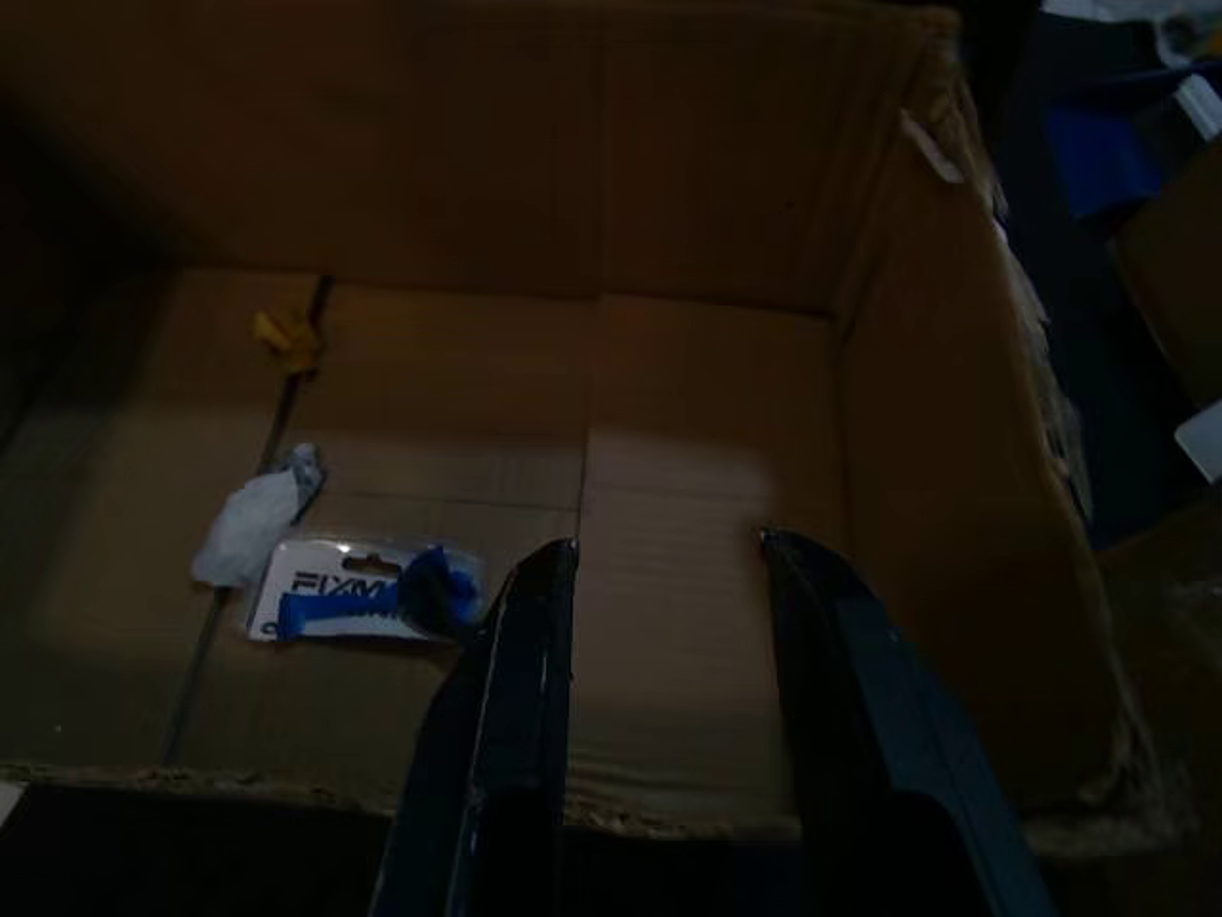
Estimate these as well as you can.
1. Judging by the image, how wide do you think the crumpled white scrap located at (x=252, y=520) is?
about 3.3 cm
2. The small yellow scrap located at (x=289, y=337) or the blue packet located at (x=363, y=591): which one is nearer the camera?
the blue packet
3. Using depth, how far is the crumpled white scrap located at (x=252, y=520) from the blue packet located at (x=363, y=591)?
about 6.4 cm
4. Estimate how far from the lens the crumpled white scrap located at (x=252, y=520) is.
about 35.7 cm
